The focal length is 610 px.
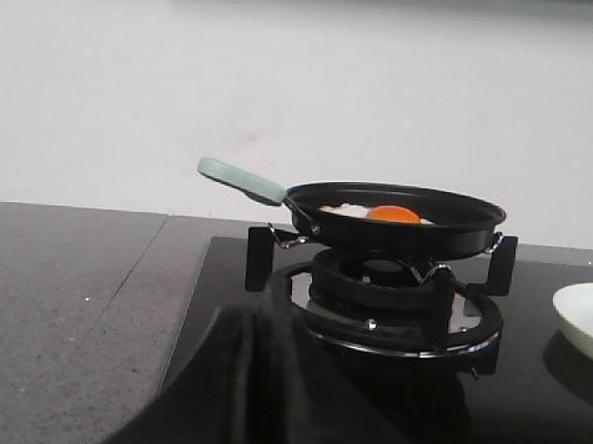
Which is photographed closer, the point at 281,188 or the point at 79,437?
the point at 79,437

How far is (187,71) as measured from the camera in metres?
0.708

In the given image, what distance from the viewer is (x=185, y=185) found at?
0.745m

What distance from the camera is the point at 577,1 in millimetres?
703

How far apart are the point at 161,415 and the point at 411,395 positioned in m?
0.306

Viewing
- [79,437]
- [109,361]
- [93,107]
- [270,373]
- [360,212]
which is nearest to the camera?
[270,373]

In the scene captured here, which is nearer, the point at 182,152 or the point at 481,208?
the point at 481,208

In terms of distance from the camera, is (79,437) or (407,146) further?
(407,146)

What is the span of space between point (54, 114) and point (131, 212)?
0.148 meters

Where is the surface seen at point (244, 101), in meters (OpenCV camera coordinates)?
(-0.062, -0.143, 0.721)

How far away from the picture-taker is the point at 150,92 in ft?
2.338

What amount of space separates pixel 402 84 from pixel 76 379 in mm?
516

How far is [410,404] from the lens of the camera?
1.160 ft

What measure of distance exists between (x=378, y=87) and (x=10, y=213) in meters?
0.451

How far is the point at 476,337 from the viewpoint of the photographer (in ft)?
1.413

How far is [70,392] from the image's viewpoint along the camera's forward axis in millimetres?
335

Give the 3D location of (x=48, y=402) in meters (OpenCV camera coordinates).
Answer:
(-0.132, 0.096, 0.323)

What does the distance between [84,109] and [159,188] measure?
5.06 inches

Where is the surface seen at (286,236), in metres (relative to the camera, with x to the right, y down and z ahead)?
(-0.008, 0.011, 0.459)

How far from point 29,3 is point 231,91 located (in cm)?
24.7

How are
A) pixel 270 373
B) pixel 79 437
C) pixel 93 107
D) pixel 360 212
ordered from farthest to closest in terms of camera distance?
pixel 93 107, pixel 360 212, pixel 79 437, pixel 270 373

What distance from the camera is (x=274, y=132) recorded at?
0.733 metres

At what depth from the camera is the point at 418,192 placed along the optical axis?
0.548 m
